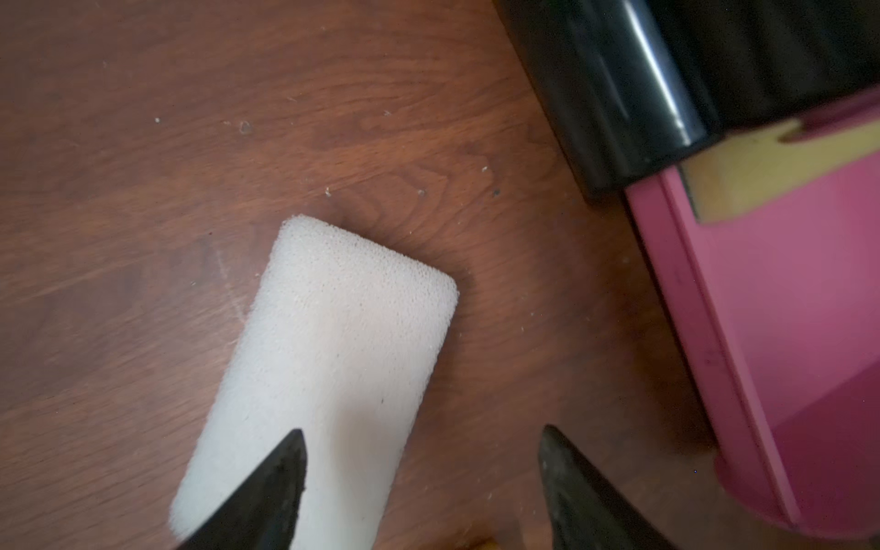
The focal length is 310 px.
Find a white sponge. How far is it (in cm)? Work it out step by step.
Location: (343, 335)
Edges: (227, 370), (406, 440)
Size in the image = √((406 - 227)² + (440 - 370)²) = 192 px
Real size ≈ 6.8 cm
Depth = focal length · real size / size in the image = 310 · 6.8 / 192 = 11.0 cm
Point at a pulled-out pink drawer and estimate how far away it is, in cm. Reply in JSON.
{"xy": [768, 279], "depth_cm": 15.9}
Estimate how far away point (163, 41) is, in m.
0.133
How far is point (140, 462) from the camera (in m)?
0.128
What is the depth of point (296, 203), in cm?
13.7
